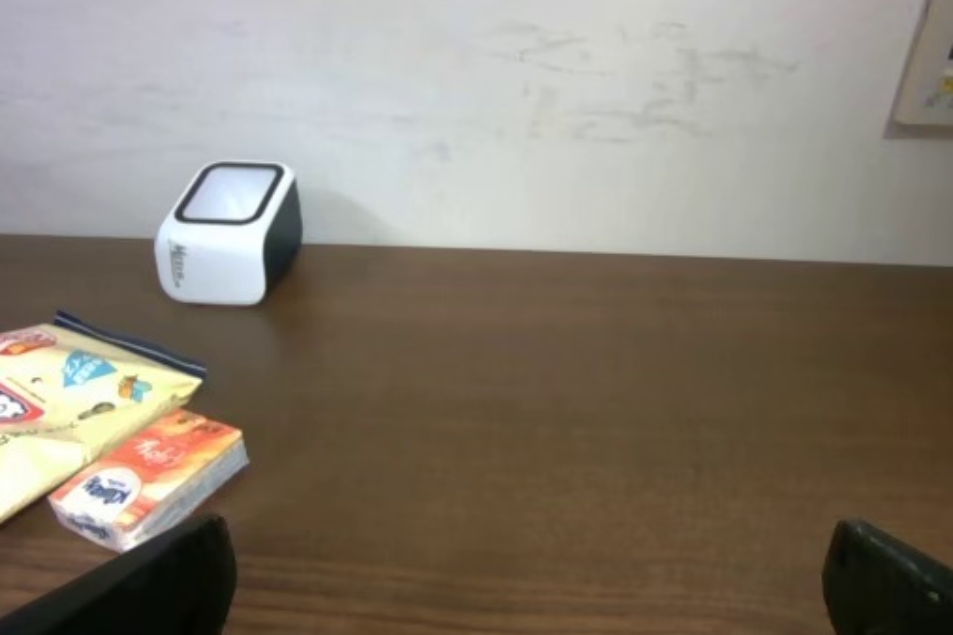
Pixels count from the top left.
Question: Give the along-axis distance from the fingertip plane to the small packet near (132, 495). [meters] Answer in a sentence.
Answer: I'd say 0.153m.

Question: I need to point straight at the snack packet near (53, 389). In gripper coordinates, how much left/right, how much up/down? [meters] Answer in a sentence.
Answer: It's 0.282m to the left and 0.112m down.

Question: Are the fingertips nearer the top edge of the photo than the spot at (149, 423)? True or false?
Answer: False.

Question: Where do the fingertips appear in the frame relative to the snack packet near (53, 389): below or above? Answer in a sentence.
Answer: The fingertips appear below the snack packet near (53, 389) in the frame.

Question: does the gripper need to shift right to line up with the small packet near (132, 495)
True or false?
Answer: False.

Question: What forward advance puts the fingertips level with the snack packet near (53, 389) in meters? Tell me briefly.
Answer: 0.236m in the pointing direction.

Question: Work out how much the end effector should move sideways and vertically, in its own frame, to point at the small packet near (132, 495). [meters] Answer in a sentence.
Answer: Shift 0.187m to the left and 0.121m down.

